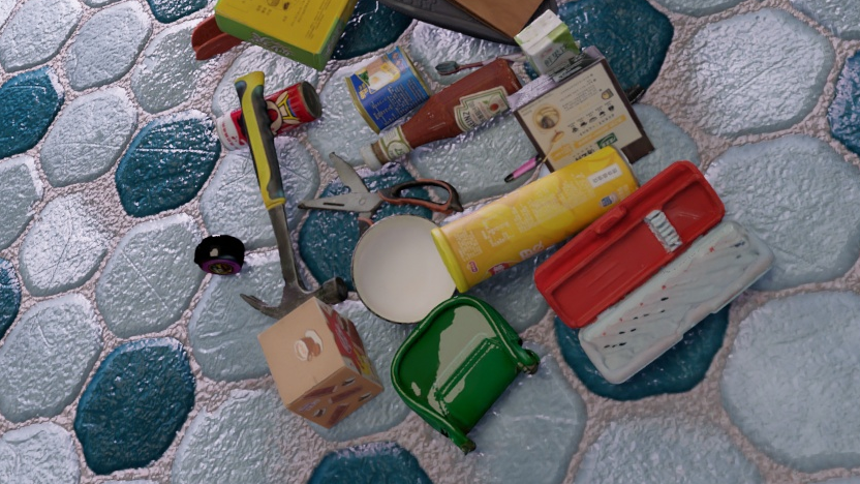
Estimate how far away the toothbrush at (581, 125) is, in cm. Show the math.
Opposite edges: (586, 66), (634, 163)
Actual span across the view ≈ 12.1 cm
Span in the image = √((634 − 586)² + (163 − 66)²) = 108 px
Focal length ≈ 950 px
Distance from the camera = focal length × actual span ÷ span in the image = 950 × 12.1 ÷ 108 = 106.4 cm
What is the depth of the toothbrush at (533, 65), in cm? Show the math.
Opposite edges: (440, 75), (579, 47)
Actual span across the view ≈ 17.4 cm
Span in the image = √((579 − 440)² + (75 − 47)²) = 142 px
Distance from the camera = focal length × actual span ÷ span in the image = 950 × 17.4 ÷ 142 = 116.4 cm
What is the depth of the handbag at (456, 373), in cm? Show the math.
Opposite edges: (503, 316), (421, 418)
Actual span across the view ≈ 13.2 cm
Span in the image = √((503 − 421)² + (418 − 316)²) = 131 px
Distance from the camera = focal length × actual span ÷ span in the image = 950 × 13.2 ÷ 131 = 95.7 cm
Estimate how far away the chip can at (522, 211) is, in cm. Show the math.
Opposite edges: (444, 263), (631, 168)
Actual span across the view ≈ 21.6 cm
Span in the image = √((631 − 444)² + (263 − 168)²) = 210 px
Distance from the camera = focal length × actual span ÷ span in the image = 950 × 21.6 ÷ 210 = 97.7 cm
